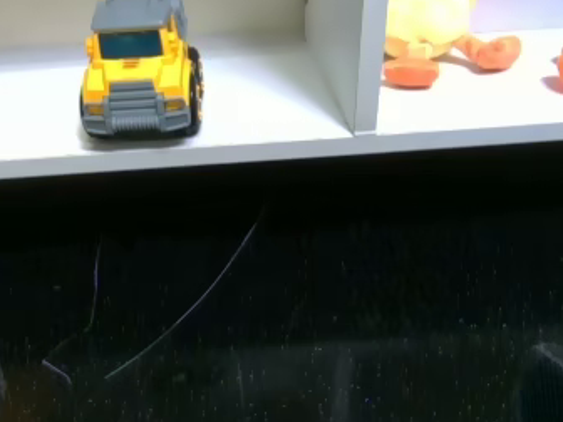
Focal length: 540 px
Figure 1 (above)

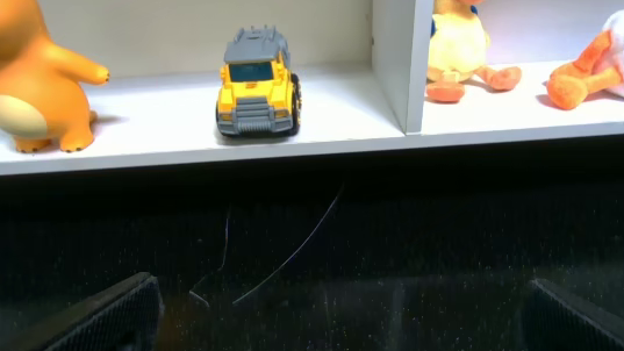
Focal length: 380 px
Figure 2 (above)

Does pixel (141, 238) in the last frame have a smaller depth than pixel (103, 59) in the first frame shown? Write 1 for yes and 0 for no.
0
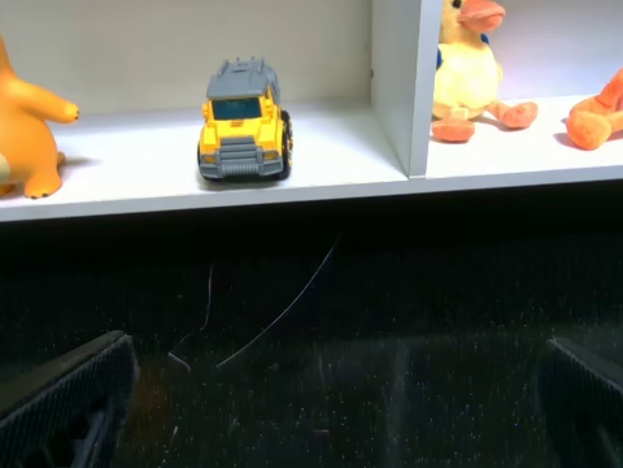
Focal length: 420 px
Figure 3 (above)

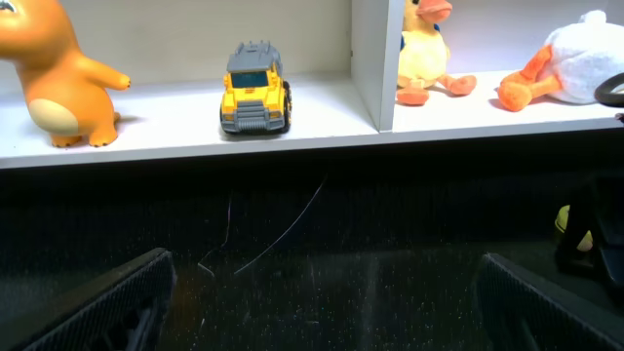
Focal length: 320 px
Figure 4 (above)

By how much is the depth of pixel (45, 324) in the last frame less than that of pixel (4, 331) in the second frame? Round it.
20 centimeters
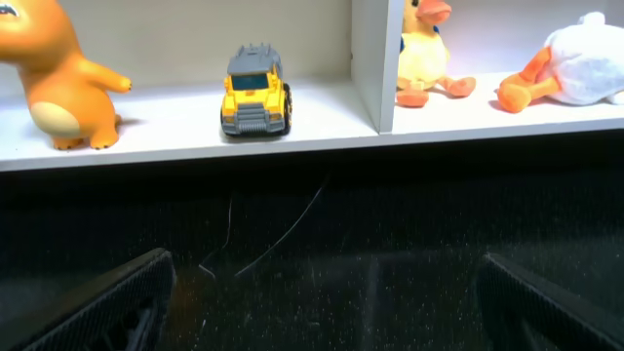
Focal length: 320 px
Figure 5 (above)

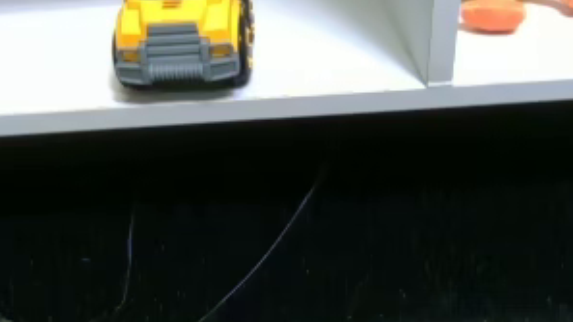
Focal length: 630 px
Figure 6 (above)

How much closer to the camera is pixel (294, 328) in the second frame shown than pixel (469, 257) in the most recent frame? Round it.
7 centimeters
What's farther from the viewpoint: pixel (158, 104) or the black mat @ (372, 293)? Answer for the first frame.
The black mat @ (372, 293)
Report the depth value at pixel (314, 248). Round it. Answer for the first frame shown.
36 centimeters
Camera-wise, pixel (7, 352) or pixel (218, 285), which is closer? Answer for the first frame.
Pixel (7, 352)
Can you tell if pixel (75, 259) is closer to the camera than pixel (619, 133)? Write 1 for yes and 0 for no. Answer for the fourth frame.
1
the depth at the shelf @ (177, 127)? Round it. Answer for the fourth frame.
33 centimeters
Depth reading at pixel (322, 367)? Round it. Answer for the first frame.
28 centimeters
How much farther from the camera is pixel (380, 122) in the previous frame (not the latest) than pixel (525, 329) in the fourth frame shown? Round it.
22 centimeters
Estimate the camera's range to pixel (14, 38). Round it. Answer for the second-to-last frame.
23 centimeters
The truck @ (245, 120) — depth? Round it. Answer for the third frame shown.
28 centimeters
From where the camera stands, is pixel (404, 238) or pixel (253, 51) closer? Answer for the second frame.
Pixel (253, 51)
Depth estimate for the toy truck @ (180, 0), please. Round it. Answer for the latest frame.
28 centimeters
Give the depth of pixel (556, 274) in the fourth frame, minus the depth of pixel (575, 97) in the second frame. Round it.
-5 centimeters
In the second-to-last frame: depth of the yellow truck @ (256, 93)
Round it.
28 centimeters
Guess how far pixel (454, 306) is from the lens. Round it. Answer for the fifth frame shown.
24 centimeters
